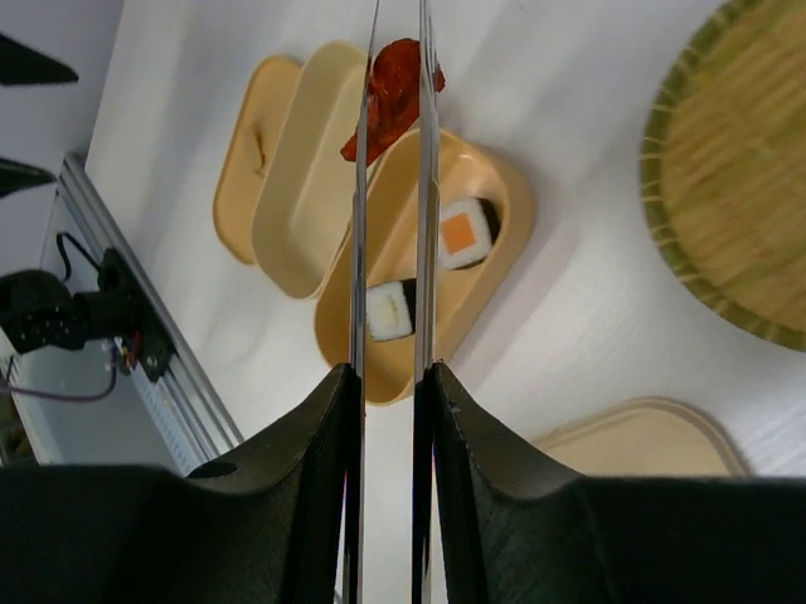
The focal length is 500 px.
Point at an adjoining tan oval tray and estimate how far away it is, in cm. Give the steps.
Position in the image: (272, 84)
Edges: (229, 249), (276, 57)
Size in the image = sqrt((276 - 229)^2 + (249 - 57)^2) = 198 px
Actual size ≈ 18.5 cm
Distance from the camera = focal length * actual size / size in the image = 500 * 18.5 / 198 = 46.7 cm
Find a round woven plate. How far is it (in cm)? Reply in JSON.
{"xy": [723, 157], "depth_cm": 23.3}
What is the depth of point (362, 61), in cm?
35.8
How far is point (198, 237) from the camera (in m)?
0.545
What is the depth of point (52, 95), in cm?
68.3
